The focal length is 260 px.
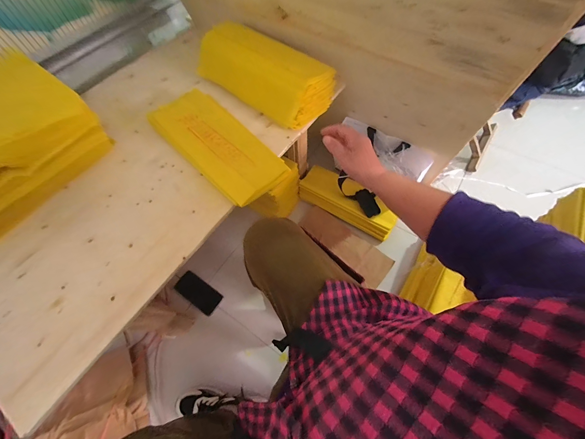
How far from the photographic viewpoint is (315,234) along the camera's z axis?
0.965m

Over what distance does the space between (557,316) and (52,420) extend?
3.636 feet

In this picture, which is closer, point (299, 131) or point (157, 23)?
point (299, 131)

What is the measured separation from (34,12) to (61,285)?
2.298 feet

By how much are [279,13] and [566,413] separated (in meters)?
0.864

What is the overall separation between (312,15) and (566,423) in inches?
30.31

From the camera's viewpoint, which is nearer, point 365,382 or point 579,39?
point 365,382

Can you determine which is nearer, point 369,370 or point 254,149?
point 369,370

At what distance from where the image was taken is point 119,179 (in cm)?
61.5

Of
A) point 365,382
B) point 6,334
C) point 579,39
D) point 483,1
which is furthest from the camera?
point 579,39

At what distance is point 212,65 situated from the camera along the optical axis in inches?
28.42

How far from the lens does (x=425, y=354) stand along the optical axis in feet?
0.578

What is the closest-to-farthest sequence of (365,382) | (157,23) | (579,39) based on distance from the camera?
(365,382)
(579,39)
(157,23)

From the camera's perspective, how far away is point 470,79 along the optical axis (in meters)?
0.520

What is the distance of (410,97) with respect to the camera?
2.189 feet

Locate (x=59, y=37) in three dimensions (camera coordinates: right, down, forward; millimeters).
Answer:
(-641, -501, 706)

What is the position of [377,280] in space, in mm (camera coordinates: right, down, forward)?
(290, 206, 873)

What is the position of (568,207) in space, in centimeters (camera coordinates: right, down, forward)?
(62.6, -2.7, 58.1)

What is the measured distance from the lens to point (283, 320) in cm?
47.9

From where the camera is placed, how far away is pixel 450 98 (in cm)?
59.9

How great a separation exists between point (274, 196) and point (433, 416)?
31.56 inches

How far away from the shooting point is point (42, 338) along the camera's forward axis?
0.449 metres
